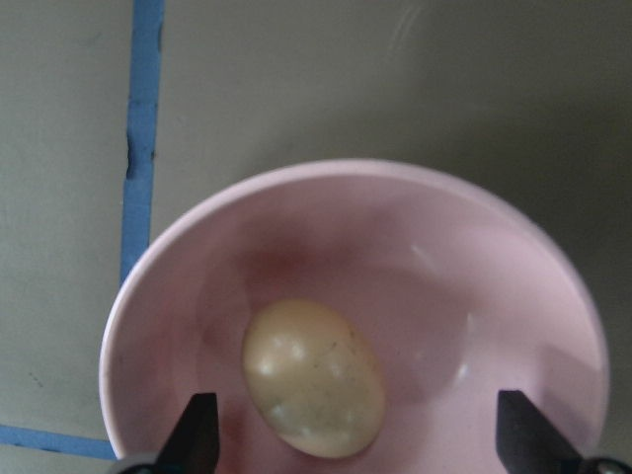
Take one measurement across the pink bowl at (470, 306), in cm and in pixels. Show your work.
Physical size ≈ 12.2 cm
Opposite edges: (110, 316), (597, 316)
Size in pixels = 597 - 110 = 487 px
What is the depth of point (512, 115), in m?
0.15
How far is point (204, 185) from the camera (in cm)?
16.1
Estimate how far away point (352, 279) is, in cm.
16.5
